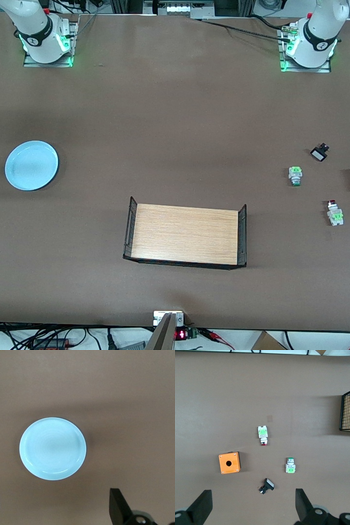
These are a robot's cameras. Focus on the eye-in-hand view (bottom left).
From the fingertips, how far forward (along the gripper axis) is the pale blue plate at column 52, row 448, in centimetres? No need to be exact. Return JSON. Answer: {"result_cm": 37}
How far apart sideways are the gripper tips and the pale blue plate at column 52, row 448, and in what direction, in centimetres? No need to be exact. Return JSON. Use signs: + is left. Answer: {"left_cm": 3}
